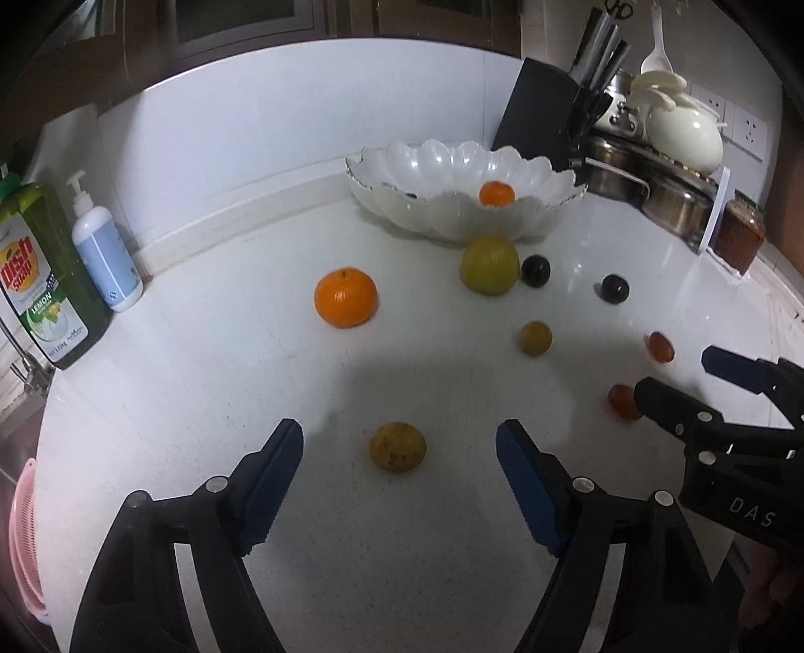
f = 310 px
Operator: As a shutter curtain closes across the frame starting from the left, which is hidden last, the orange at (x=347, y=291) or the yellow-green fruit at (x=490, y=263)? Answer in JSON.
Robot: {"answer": "the yellow-green fruit"}
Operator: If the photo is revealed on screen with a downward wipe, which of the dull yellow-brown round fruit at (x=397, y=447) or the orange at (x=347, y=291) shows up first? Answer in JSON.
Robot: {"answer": "the orange"}
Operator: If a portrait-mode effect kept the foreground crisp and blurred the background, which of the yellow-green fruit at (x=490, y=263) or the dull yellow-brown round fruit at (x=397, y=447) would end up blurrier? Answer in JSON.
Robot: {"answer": "the yellow-green fruit"}
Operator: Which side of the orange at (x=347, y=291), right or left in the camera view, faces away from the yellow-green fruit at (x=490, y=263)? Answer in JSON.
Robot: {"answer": "left"}
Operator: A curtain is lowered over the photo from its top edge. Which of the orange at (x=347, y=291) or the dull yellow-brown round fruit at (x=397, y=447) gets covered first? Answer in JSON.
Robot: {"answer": "the orange"}
